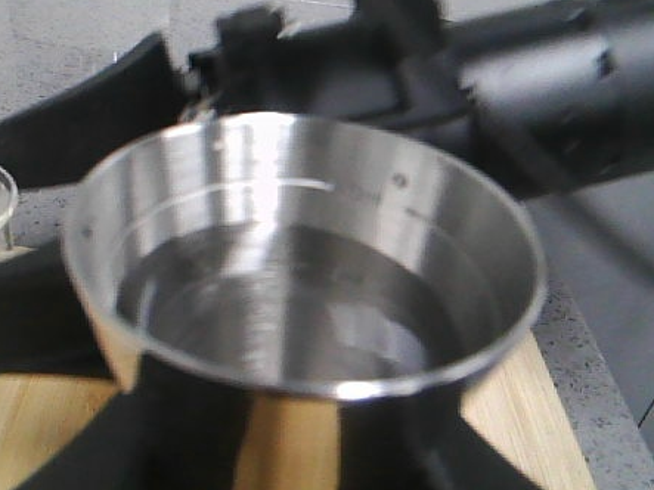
[request] Can you tell me which is farther away, the point at x=108, y=145 or the point at x=11, y=337?
a: the point at x=108, y=145 b: the point at x=11, y=337
[reply] a
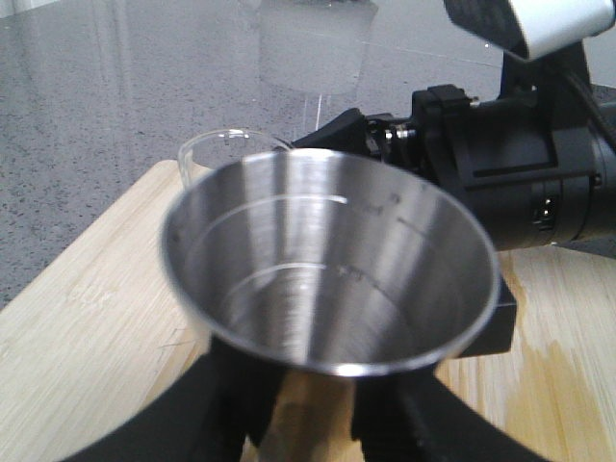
[request] Can you tell me which is farther away, the point at x=372, y=388 or the point at x=426, y=224?
a: the point at x=426, y=224 b: the point at x=372, y=388
[reply] a
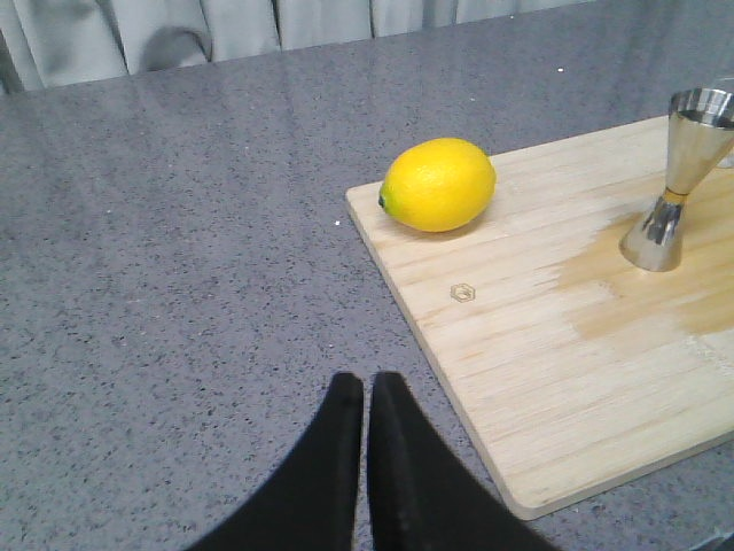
[request] Can you tell me which is farther away, the point at x=412, y=187 or the point at x=236, y=111?
a: the point at x=412, y=187 b: the point at x=236, y=111
[reply] b
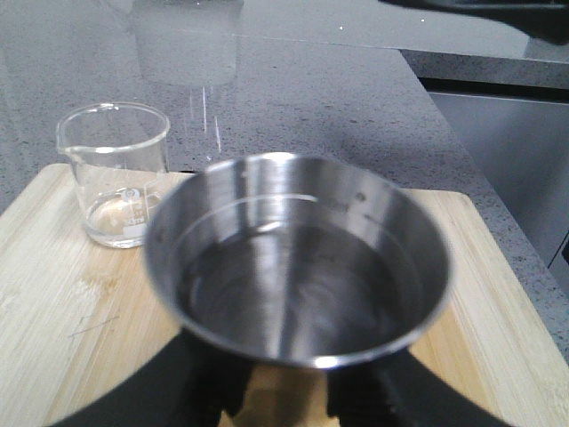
[request] Can you tell me which is farther away, the point at x=546, y=129 or the point at x=214, y=253?
a: the point at x=214, y=253 b: the point at x=546, y=129
[reply] b
